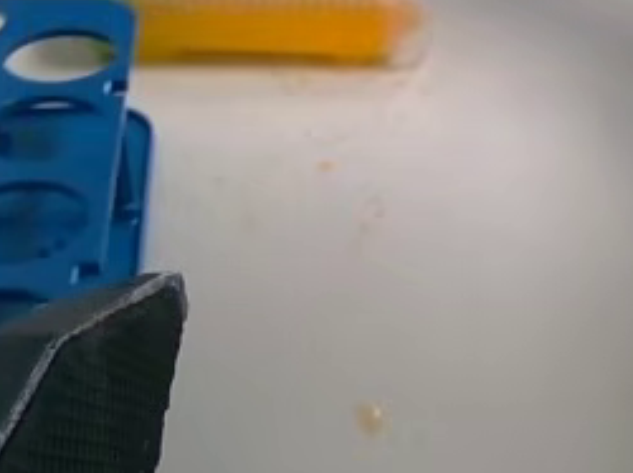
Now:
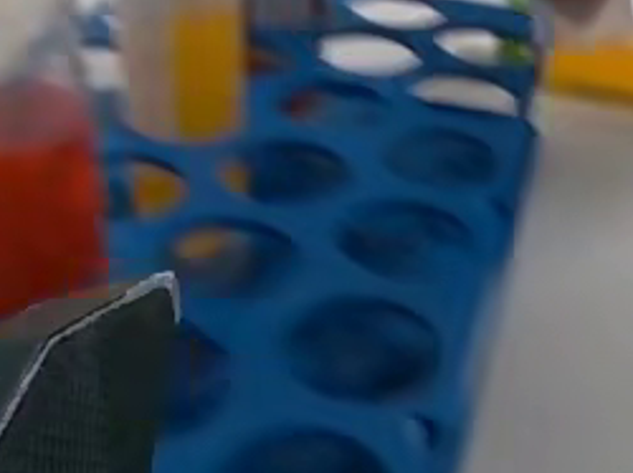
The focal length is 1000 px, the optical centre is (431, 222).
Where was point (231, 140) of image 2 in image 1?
out of view
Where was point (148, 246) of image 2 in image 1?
out of view
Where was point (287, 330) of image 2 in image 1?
out of view
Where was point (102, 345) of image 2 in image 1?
on the gripper
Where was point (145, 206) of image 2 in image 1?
out of view
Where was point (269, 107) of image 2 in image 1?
out of view
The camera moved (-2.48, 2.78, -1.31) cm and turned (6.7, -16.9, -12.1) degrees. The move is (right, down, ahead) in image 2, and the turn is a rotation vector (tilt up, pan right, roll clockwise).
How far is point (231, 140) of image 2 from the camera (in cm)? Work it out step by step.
In image 1: out of view, so can't triangulate
Estimated depth ≈ 23.1 cm
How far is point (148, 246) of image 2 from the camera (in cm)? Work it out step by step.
In image 1: out of view, so can't triangulate
Estimated depth ≈ 19.5 cm
